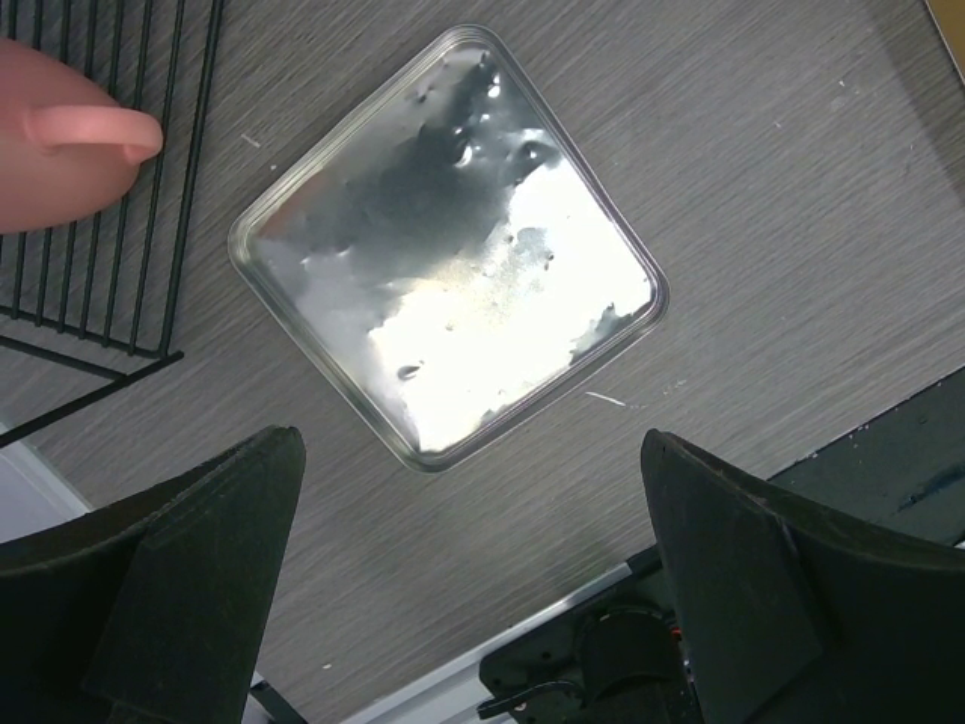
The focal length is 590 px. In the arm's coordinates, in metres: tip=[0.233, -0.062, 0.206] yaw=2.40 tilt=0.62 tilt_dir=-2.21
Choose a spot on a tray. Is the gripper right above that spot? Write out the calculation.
Tray: at (444, 255)
Spot straight below the gripper: (498, 310)
Offset right in the image ≈ -0.031 m
Offset up in the image ≈ 0.030 m
Image right, in the arm's axes = (cos(yaw), sin(yaw)) = (cos(2.40), sin(2.40)) = (-0.737, 0.675)
Image up, in the arm's axes = (-sin(yaw), cos(yaw)) = (-0.675, -0.737)
Move = offset right × image right + offset up × image up = -0.031 × (-0.737, 0.675) + 0.030 × (-0.675, -0.737) = (0.003, -0.043) m
Target = tip + move = (0.233, -0.062) + (0.003, -0.043) = (0.236, -0.105) m
Distance to move = √(0.003² + (-0.043)²) = 0.043 m
Lined up (within 0.02 m)? 0.043 ≥ 0.02, so no
